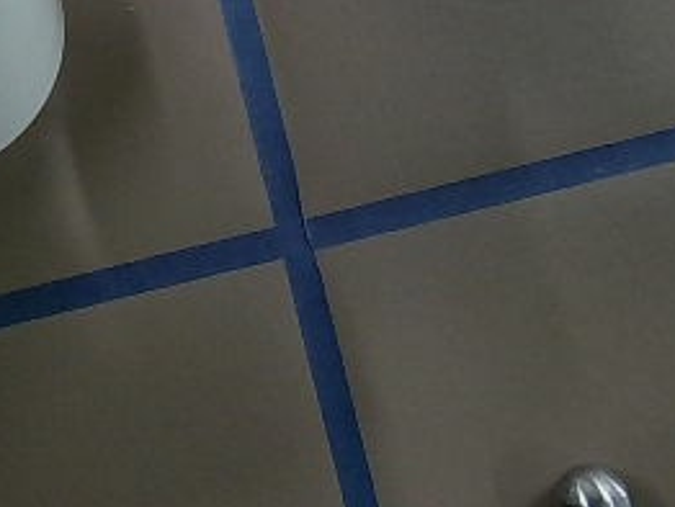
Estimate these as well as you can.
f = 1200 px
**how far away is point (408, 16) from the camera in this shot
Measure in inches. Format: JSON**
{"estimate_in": 14.0}

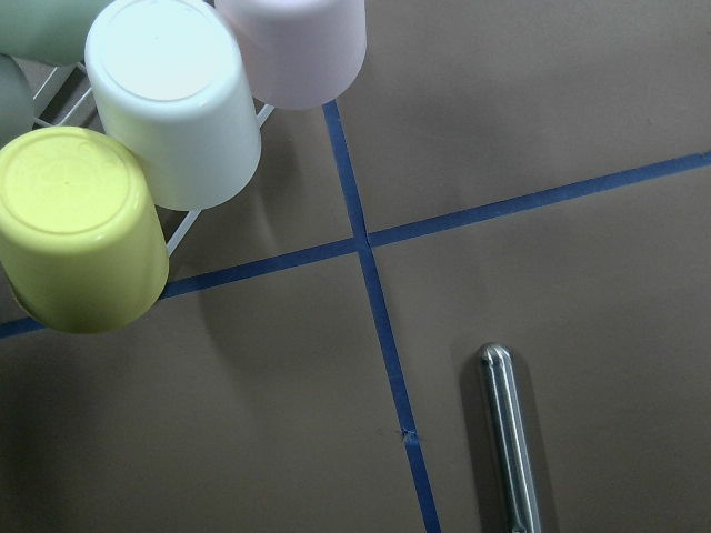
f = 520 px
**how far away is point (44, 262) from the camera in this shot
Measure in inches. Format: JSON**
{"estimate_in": 7.7}

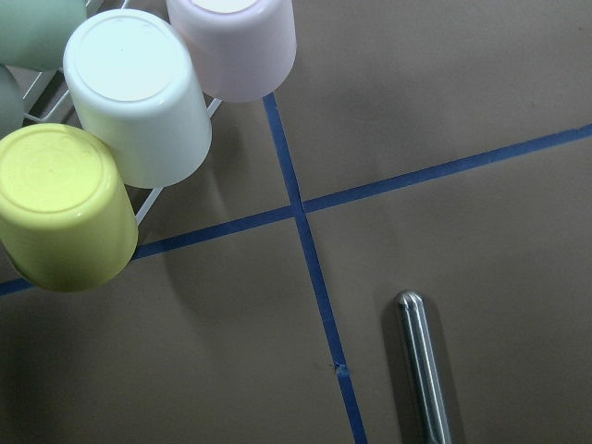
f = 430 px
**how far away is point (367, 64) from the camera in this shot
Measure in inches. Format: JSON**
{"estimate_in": 13.6}

